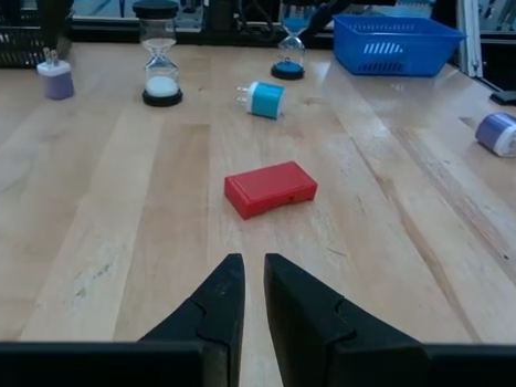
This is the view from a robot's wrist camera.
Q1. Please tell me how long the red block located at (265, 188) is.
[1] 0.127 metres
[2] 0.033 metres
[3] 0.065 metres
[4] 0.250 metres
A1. [3] 0.065 metres

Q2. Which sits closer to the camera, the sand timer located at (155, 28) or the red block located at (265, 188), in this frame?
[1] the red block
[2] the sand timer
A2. [1] the red block

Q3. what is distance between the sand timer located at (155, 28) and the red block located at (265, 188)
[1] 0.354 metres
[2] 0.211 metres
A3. [2] 0.211 metres

